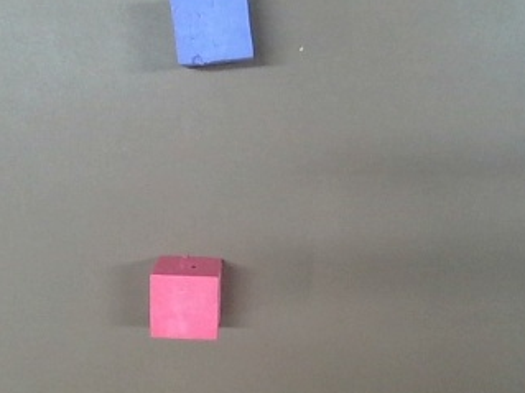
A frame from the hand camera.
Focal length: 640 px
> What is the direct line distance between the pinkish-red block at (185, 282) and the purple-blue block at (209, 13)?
0.225 m.
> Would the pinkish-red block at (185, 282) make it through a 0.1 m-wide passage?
Yes.
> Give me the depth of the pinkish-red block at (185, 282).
0.558 m.
